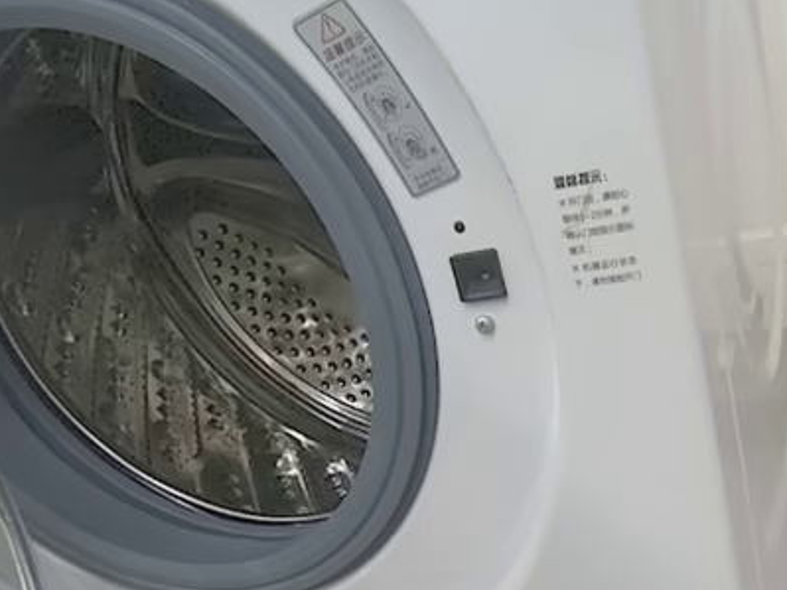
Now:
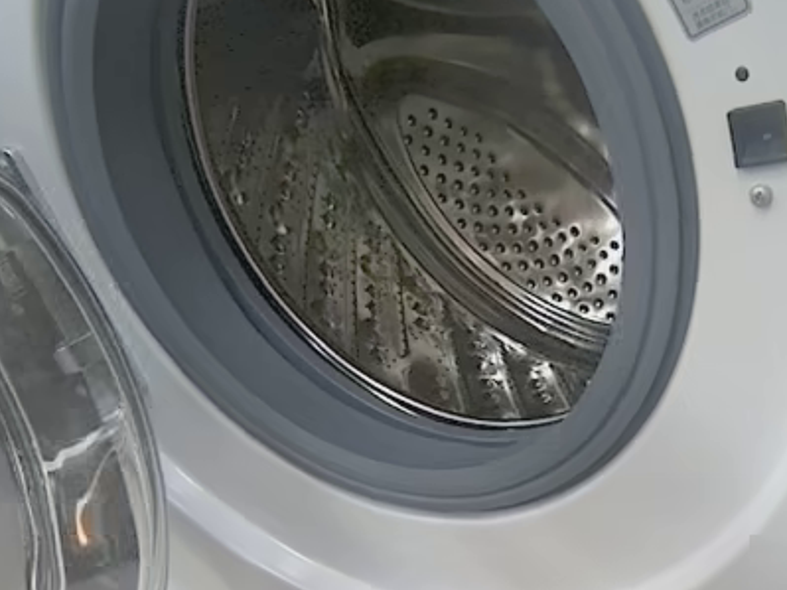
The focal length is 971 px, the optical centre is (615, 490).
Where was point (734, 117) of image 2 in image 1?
[456, 261]
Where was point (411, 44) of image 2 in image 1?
[198, 165]
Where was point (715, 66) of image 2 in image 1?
[436, 219]
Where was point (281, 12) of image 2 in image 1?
[63, 141]
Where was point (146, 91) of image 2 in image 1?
out of view
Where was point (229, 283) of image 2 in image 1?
[9, 394]
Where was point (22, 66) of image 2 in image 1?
out of view
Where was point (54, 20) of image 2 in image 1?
out of view
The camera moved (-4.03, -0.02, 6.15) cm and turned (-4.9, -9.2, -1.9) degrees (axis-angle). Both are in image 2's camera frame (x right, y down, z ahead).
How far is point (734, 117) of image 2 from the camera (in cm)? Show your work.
Same point in image 1: (456, 261)
Lens distortion: small
Corrected for the turn = (456, 261) rotated by (4.9, 9.2, 1.9) degrees = (621, 172)
Parallax in x = 621 − 734 = -113 px
Pixels from centre = 621 − 615 = 6 px
Depth = (focal length × move right − pixels from centre × move ahead) / parallax = (971 × (-4.03) − 6 × 6.15) / (-113) = (-3913.13 − 36.9) / (-113) = -3950.03 / (-113) = 35.0 cm
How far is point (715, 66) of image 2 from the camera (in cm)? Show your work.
Same point in image 1: (436, 219)
Lens distortion: small
Corrected for the turn = (436, 219) rotated by (4.9, 9.2, 1.9) degrees = (602, 129)
Parallax in x = 602 − 715 = -113 px
Pixels from centre = 602 − 615 = -13 px
Depth = (focal length × move right − pixels from centre × move ahead) / parallax = (971 × (-4.03) − (-13) × 6.15) / (-113) = (-3913.13 − (-79.95)) / (-113) = -3833.18 / (-113) = 33.9 cm
